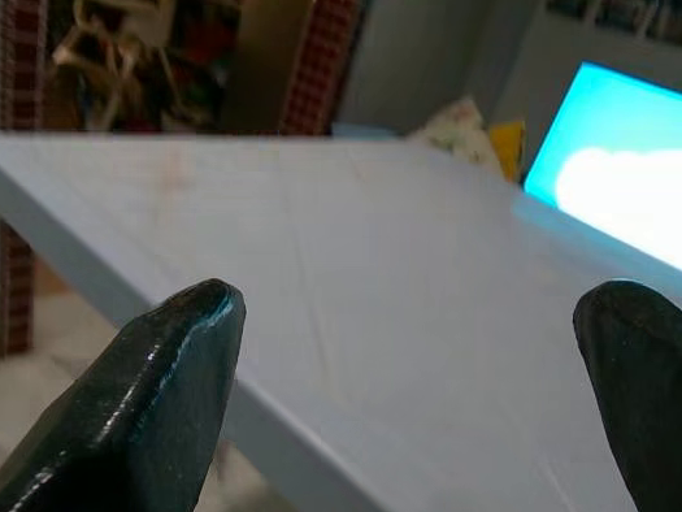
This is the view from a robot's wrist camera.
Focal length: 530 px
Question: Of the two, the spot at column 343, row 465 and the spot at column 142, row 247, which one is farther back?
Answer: the spot at column 142, row 247

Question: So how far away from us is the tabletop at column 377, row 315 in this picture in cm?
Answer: around 35.5 cm

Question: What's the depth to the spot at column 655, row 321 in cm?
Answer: around 7.8 cm

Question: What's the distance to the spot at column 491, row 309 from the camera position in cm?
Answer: around 41.9 cm

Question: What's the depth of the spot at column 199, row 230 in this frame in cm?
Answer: around 39.4 cm

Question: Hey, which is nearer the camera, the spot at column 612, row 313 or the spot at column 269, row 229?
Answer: the spot at column 612, row 313

